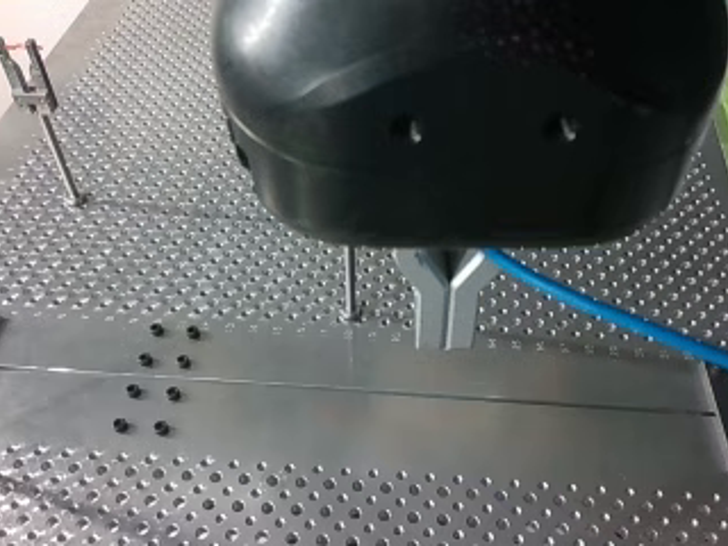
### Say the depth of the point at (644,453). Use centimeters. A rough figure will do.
About 50 centimeters.

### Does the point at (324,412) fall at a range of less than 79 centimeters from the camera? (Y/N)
Y.

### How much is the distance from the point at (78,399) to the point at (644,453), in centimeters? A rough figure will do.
About 43 centimeters.

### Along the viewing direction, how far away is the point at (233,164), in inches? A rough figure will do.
About 29 inches.

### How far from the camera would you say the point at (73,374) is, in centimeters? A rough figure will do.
About 55 centimeters.

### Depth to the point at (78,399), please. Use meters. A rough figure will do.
About 0.53 meters.

